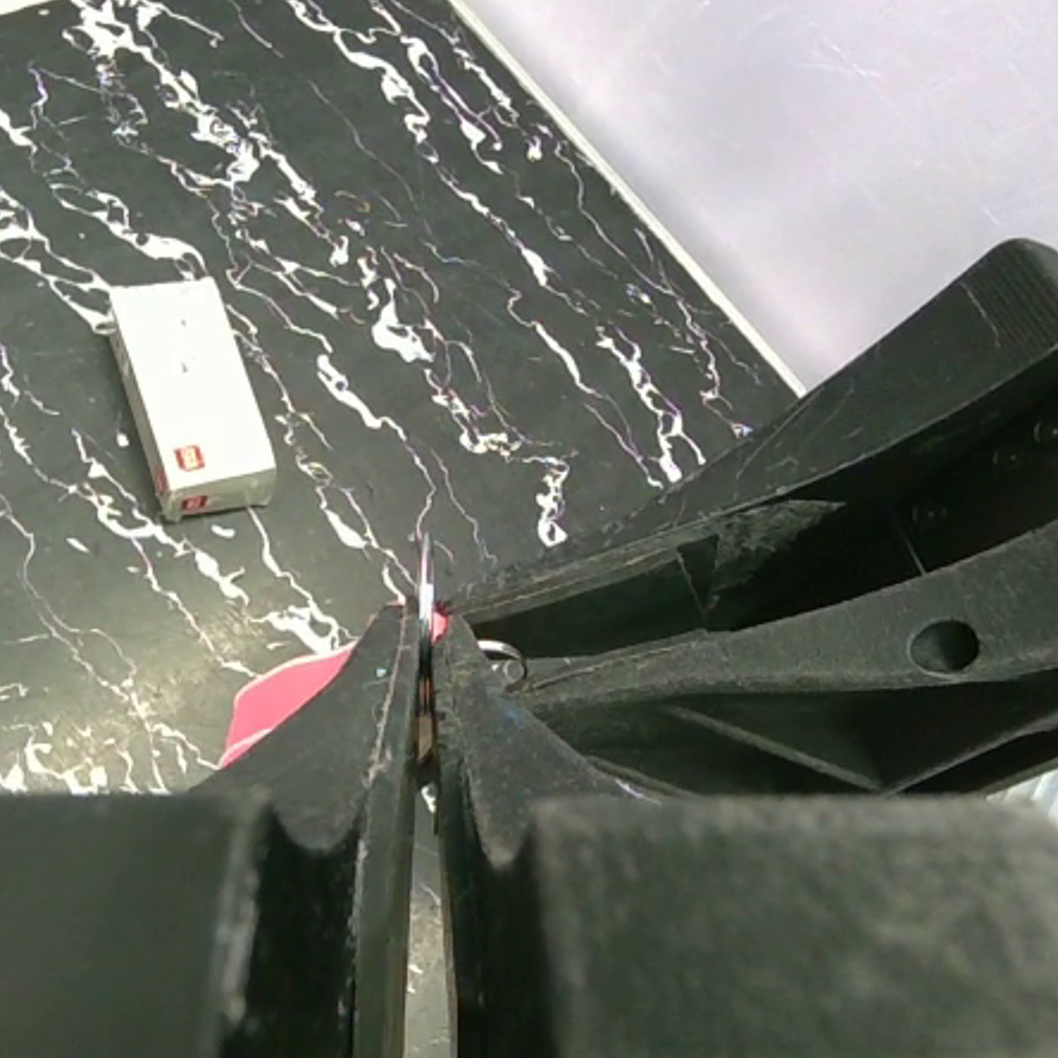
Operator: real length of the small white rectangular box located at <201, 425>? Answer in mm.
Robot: Roughly 117 mm
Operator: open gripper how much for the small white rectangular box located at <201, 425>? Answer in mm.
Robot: Roughly 57 mm
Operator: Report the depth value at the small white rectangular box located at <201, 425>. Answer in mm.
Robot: Roughly 447 mm
